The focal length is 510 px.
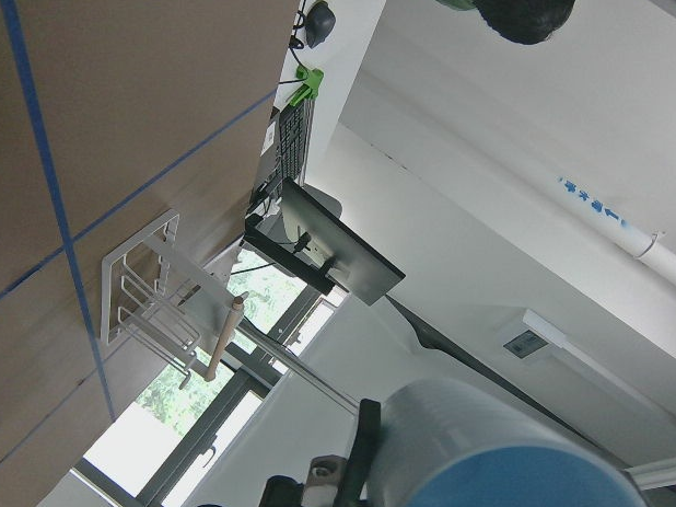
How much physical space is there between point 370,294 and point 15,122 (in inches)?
39.92

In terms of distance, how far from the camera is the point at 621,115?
2.399 m

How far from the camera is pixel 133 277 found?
0.761 metres

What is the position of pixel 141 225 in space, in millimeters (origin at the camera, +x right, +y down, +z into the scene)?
(-262, -38, 679)

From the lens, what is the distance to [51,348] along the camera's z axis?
67.5 cm

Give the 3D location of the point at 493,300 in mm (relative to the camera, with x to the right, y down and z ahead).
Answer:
(814, 246, 2660)

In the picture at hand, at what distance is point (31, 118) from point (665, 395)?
2.875m

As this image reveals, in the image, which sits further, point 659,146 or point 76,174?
point 659,146

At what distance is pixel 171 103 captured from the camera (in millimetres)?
560

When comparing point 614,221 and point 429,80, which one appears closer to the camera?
point 614,221

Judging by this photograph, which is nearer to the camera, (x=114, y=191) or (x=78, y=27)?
(x=78, y=27)

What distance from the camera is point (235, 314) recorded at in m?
0.685

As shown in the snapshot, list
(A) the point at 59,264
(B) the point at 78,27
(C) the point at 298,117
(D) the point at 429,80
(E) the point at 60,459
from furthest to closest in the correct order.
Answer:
(D) the point at 429,80 > (C) the point at 298,117 > (E) the point at 60,459 > (A) the point at 59,264 > (B) the point at 78,27

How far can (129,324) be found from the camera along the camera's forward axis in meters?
0.839

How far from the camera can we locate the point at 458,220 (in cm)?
242.6

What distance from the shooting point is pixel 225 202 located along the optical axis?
91.1 centimetres

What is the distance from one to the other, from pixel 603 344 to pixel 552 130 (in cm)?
110.0

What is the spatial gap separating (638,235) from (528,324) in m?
0.644

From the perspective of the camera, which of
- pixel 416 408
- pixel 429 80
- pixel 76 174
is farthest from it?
pixel 429 80

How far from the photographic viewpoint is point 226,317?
740 millimetres

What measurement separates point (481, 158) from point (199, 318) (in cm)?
207.5

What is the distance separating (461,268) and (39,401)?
2.178 metres

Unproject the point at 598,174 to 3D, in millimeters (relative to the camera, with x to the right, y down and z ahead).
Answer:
(1359, -410, 2654)
